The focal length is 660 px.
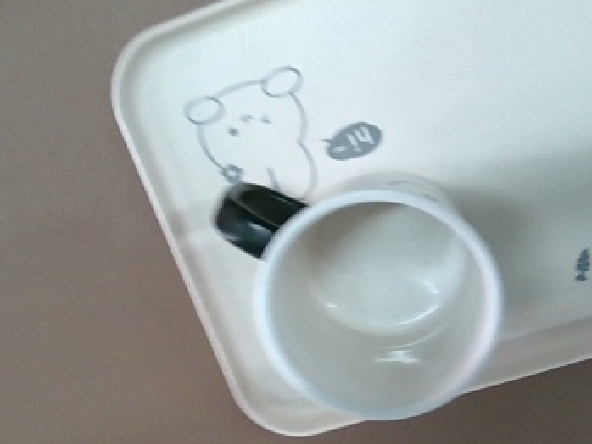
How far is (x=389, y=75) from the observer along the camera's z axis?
317 millimetres

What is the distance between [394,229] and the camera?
13.01 inches

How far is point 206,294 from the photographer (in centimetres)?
35.0

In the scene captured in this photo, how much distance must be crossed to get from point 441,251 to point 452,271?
1.2cm

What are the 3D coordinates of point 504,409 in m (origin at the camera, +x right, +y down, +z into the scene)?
(0.113, 0.102, 0.342)

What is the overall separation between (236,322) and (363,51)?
0.15 metres

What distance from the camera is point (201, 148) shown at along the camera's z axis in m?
0.34

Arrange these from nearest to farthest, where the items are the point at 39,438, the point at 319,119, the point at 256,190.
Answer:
the point at 256,190
the point at 319,119
the point at 39,438

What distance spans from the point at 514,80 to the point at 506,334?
12.8 cm

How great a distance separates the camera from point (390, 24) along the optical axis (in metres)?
0.31

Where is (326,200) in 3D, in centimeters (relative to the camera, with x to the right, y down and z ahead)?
(1.2, -0.8, 24.7)

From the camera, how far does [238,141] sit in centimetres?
33.3

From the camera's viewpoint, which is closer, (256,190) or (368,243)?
(256,190)

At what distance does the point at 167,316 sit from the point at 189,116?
107 mm

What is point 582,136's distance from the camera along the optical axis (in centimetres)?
31.0

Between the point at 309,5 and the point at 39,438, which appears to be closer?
the point at 309,5

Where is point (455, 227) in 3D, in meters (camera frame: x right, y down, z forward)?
(0.059, 0.002, 0.241)

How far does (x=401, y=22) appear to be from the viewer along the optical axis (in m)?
0.31

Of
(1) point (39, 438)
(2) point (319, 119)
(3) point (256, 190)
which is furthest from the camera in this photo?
(1) point (39, 438)

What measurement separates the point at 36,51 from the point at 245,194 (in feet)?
0.45

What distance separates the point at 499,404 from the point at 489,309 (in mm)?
121

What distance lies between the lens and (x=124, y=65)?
328 millimetres

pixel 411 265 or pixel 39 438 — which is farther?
pixel 39 438
